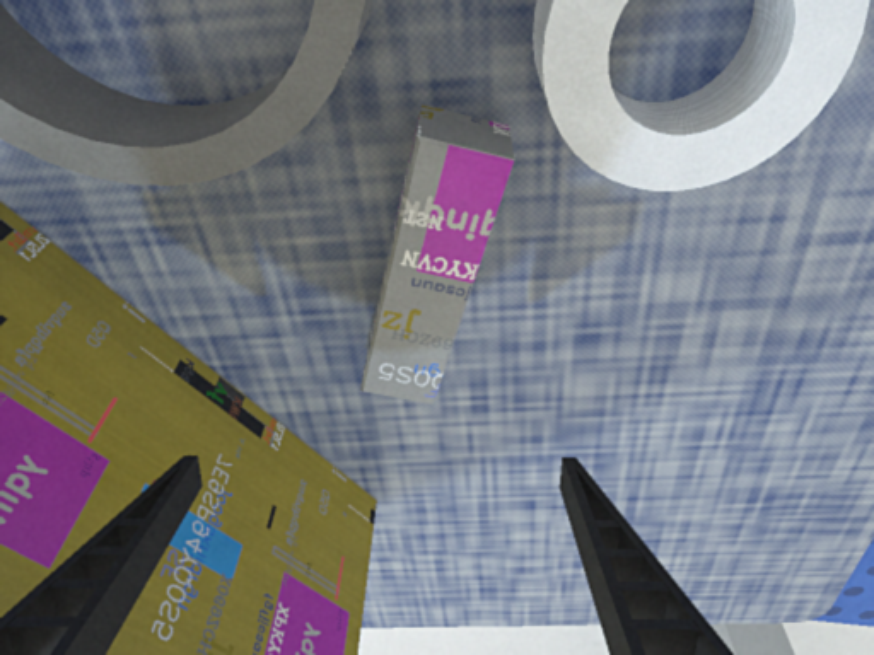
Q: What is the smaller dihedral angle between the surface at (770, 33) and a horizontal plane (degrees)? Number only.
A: 90
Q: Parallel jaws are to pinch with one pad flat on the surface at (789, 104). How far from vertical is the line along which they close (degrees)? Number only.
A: 0
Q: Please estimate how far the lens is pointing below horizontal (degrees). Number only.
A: 52
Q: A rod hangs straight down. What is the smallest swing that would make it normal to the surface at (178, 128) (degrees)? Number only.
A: 90
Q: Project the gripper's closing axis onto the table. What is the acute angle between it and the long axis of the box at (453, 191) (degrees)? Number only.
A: 77
